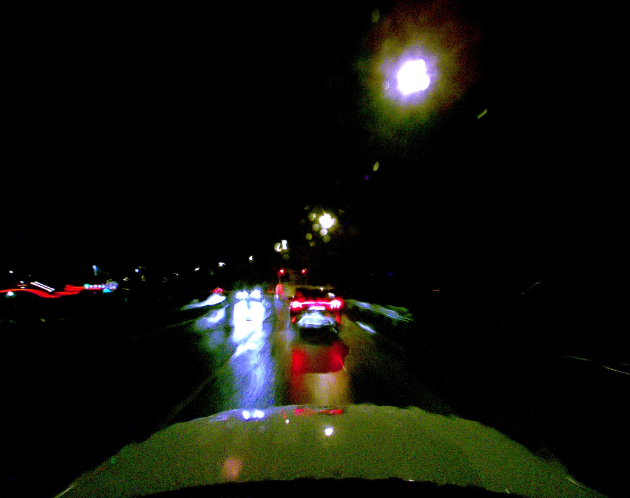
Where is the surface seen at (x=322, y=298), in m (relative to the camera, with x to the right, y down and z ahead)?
(0.24, 1.45, 9.66)

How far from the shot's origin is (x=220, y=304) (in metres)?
25.3

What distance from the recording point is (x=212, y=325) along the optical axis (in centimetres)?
1261

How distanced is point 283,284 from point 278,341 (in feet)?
60.2

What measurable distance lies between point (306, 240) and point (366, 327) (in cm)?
3008

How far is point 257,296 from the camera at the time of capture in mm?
34825

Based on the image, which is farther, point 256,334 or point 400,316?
point 256,334

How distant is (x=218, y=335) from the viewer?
32.9ft

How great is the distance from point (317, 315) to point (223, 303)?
20.6 meters

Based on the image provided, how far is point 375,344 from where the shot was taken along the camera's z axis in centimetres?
792

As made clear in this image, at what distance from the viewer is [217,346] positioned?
8042 mm

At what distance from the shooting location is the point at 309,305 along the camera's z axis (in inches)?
377

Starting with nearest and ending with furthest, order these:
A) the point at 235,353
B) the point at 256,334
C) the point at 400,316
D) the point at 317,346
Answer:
1. the point at 235,353
2. the point at 317,346
3. the point at 400,316
4. the point at 256,334

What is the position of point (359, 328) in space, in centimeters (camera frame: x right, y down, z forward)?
(156, 269, 1093)

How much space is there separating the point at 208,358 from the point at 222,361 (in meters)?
0.48

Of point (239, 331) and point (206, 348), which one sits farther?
point (239, 331)

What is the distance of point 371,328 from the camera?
10.8 metres

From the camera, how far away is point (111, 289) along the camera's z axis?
27.3 meters

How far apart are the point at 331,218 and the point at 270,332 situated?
1031 inches

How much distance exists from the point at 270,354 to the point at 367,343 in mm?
2704

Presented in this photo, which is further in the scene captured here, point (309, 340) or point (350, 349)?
point (309, 340)

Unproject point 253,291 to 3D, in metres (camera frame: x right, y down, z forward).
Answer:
(-6.64, 4.51, 34.74)

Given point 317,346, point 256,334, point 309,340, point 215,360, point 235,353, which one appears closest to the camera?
point 215,360
